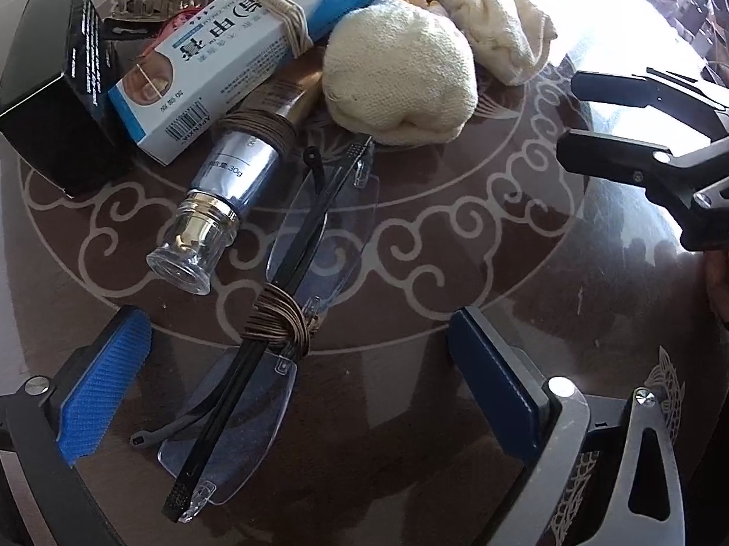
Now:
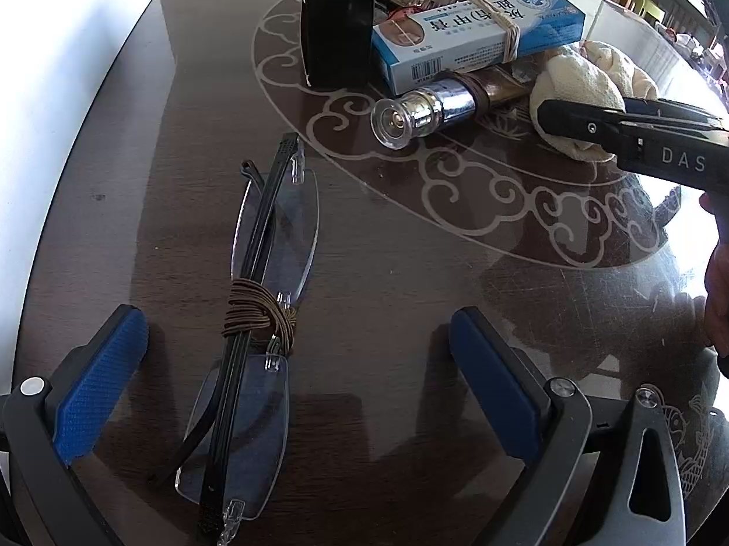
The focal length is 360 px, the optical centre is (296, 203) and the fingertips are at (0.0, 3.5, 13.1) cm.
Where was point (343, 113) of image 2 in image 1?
[111, 225]
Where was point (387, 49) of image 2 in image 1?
[132, 116]
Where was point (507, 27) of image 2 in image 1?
[282, 13]
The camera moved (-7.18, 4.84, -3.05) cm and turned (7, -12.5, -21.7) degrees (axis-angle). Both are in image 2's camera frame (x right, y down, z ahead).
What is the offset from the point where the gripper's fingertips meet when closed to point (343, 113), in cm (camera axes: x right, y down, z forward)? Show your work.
Same point in image 1: (111, 225)
Lens distortion: too large to triangulate
Estimated depth ≈ 17.8 cm
Right of the camera ≈ 2.4 cm
Down from the camera ≈ -4.6 cm
Offset = (right, down, depth) - fingertips = (2.4, -4.6, 17.8) - (0.0, 3.5, 13.1) = (2.4, -8.1, 4.7) cm
Is that point where the fingertips would close? no
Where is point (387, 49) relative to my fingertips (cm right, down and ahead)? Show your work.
Same point in image 1: (132, 116)
Lens distortion: too large to triangulate
Estimated depth ≈ 17.5 cm
Right of the camera ≈ 4.8 cm
Down from the camera ≈ -8.3 cm
Offset = (right, down, depth) - fingertips = (4.8, -8.3, 17.5) - (0.0, 3.5, 13.1) = (4.8, -11.8, 4.4) cm
Is that point where the fingertips would close? no
